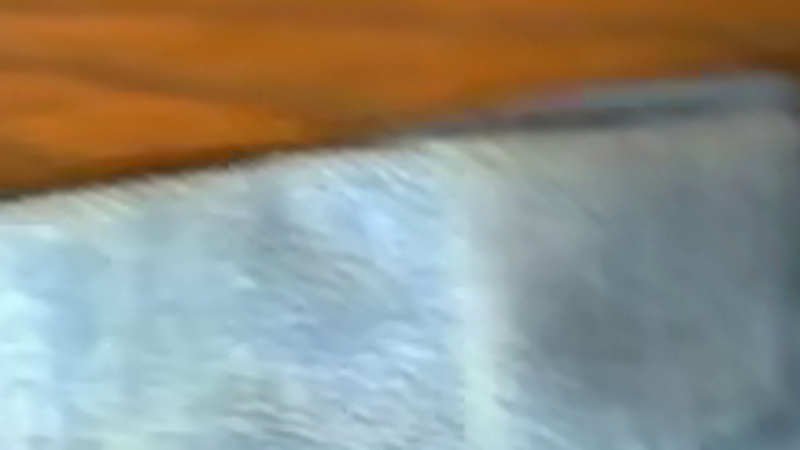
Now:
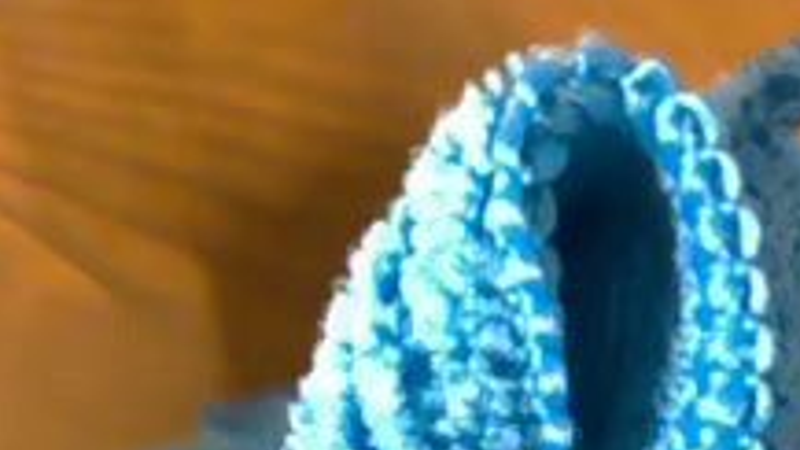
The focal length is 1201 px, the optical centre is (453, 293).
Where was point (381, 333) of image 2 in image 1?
moved
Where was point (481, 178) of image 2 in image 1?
moved
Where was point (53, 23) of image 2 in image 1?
out of view
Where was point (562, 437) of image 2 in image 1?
moved
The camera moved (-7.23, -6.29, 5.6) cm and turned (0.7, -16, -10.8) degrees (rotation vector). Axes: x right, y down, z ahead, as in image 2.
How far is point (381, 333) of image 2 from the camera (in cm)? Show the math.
Match in image 1: it moved, so can't triangulate
Estimated depth ≈ 7.8 cm
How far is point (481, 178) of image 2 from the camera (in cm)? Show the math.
Match in image 1: it moved, so can't triangulate
Estimated depth ≈ 8.0 cm
